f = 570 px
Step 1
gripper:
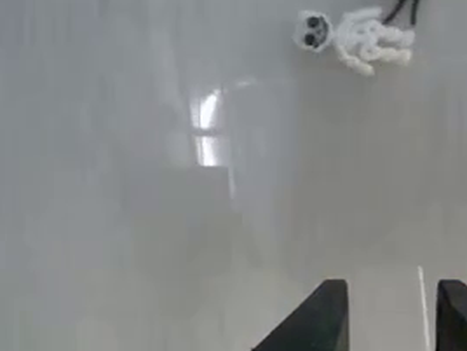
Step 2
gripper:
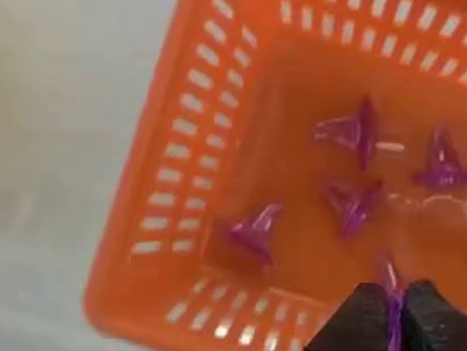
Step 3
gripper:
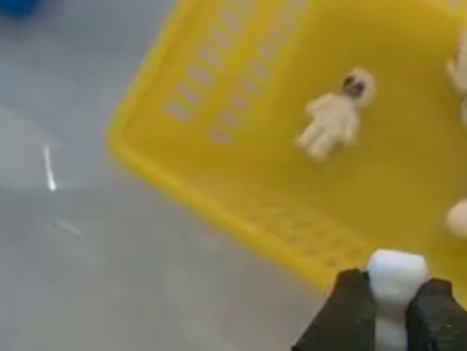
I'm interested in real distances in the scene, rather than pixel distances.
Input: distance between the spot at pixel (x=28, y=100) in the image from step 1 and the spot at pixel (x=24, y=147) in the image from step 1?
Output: 1.4 centimetres
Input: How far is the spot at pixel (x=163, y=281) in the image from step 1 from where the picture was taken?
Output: 18.2 centimetres
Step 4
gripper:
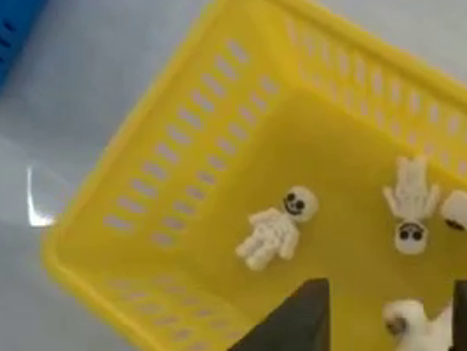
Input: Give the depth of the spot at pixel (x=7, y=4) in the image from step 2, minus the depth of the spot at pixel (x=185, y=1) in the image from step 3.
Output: 4.0 centimetres
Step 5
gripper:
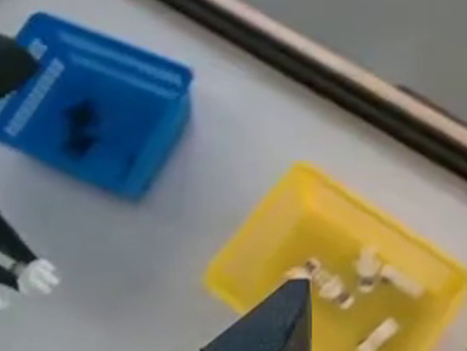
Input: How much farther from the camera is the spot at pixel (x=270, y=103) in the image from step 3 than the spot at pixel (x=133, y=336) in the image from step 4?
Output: 4.9 centimetres
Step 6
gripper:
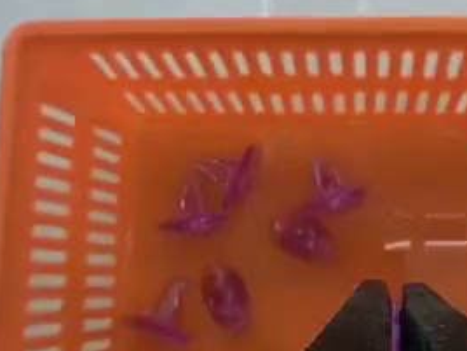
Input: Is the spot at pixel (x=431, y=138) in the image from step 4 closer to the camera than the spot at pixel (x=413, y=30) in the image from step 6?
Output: No
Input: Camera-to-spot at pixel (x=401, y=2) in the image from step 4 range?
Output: 22.8 centimetres
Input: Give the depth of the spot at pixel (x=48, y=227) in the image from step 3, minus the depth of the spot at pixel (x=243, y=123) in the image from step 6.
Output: 4.7 centimetres
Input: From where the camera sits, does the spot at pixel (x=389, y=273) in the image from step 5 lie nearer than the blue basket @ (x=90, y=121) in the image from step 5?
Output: Yes
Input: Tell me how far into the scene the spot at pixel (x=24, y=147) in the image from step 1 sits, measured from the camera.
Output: 18.4 centimetres
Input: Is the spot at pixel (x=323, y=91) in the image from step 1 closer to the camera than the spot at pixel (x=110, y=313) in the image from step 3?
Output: Yes
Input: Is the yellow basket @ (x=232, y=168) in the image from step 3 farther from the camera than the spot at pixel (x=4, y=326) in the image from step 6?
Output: Yes
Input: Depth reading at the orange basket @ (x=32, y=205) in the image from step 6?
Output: 17.2 centimetres
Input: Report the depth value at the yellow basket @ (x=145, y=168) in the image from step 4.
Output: 19.7 centimetres
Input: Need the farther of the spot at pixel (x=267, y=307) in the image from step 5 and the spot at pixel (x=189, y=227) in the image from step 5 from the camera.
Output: The spot at pixel (x=189, y=227) in the image from step 5
